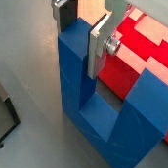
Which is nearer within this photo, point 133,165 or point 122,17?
point 122,17

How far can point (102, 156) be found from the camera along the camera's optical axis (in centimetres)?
18.8

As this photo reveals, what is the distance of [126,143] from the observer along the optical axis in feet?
0.46

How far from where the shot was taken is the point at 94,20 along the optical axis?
0.21 metres

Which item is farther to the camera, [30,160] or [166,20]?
[30,160]

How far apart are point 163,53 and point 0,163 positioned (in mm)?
241

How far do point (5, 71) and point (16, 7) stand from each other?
0.14 m

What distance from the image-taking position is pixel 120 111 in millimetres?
128

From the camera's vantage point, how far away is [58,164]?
18.1cm

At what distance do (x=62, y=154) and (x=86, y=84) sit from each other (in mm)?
74

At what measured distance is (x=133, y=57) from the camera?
19.2cm

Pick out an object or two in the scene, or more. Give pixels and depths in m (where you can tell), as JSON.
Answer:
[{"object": "board", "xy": [167, 84]}, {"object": "desk", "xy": [38, 162], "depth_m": 0.180}]

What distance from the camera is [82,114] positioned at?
0.616 ft

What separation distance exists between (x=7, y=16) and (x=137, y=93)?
0.29m

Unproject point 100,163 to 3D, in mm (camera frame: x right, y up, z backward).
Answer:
(19, -73, -185)

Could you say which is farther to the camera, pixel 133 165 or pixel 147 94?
pixel 133 165

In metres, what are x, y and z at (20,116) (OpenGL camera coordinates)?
(-0.087, -0.034, -0.205)

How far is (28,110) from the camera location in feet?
0.69
